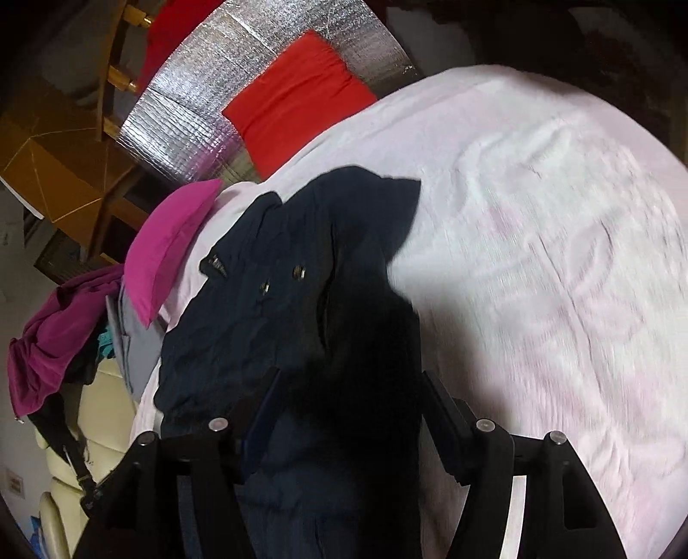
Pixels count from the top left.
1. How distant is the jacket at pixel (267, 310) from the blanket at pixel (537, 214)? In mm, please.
224 millimetres
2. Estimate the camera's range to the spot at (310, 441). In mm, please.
144 millimetres
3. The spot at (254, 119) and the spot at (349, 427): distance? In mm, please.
814 millimetres
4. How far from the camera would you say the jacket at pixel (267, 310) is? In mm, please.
214 millimetres
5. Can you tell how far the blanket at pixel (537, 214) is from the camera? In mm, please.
146 millimetres
